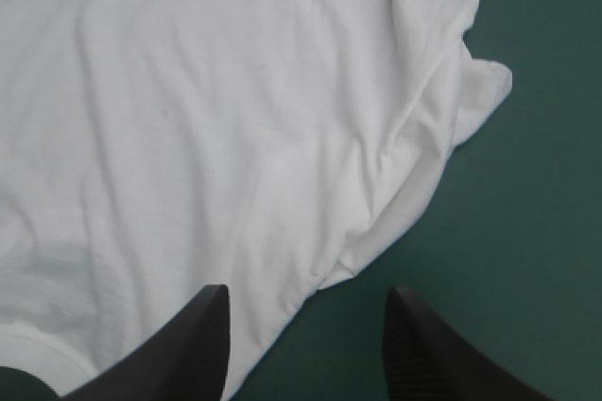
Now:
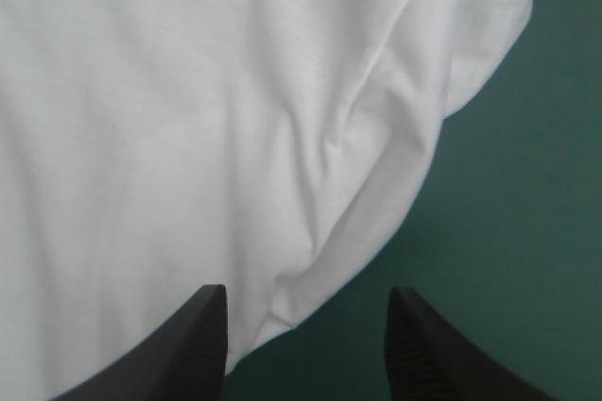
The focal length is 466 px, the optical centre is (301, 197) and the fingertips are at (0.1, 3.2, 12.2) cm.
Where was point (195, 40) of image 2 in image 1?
[303, 100]
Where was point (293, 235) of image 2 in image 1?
[358, 210]
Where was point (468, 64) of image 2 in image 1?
[470, 113]
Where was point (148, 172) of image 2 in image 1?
[272, 173]
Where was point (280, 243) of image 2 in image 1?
[350, 214]
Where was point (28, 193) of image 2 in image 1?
[198, 186]
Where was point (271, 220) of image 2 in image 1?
[345, 200]
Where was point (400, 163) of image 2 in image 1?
[426, 165]
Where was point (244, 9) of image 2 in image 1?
[334, 83]
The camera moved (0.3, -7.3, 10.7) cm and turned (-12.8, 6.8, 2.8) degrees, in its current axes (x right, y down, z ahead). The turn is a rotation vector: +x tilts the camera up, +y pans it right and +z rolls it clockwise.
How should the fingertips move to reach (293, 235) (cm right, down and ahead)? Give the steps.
In image 1: (358, 210)
Lens distortion: small
Without the rotation = (358, 210) rotated by (12.8, -6.8, -2.8) degrees = (301, 103)
Parallax in y = 103 - 235 = -132 px
Pixels from centre = 103 - 197 = -94 px
Depth = (focal length * move down - pixels from centre * move ahead) / parallax = (466 * (-7.3) - (-94) * 10.7) / (-132) = (-3401.8 - (-1005.8)) / (-132) = -2396 / (-132) = 18.2 cm
Right of the camera = (x - centre x) * depth / focal length = (293 - 301) * 18.2 / 466 = -0.3 cm
Down from the camera = (y - centre y) * depth / focal length = (235 - 197) * 18.2 / 466 = 1.5 cm
From the fingertips = (right, down, depth) - fingertips = (-0.3, 1.5, 18.2) - (0.1, 3.2, 12.2) = (-0.4, -1.7, 6.0) cm
Would closing now pinch that exact spot? no
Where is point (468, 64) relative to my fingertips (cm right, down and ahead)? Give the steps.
In image 1: (470, 113)
Lens distortion: small
Without the rotation = (470, 113) rotated by (12.8, -6.8, -2.8) degrees = (412, -3)
Parallax in y = -3 - 64 = -67 px
Pixels from centre = -3 - 197 = -200 px
Depth = (focal length * move down - pixels from centre * move ahead) / parallax = (466 * (-7.3) - (-200) * 10.7) / (-67) = (-3401.8 - (-2140)) / (-67) = -1261.8 / (-67) = 18.8 cm
Right of the camera = (x - centre x) * depth / focal length = (468 - 301) * 18.8 / 466 = 6.7 cm
Down from the camera = (y - centre y) * depth / focal length = (64 - 197) * 18.8 / 466 = -5.4 cm
From the fingertips = (right, down, depth) - fingertips = (6.7, -5.4, 18.8) - (0.1, 3.2, 12.2) = (6.6, -8.6, 6.6) cm
Would closing now pinch that exact spot? no
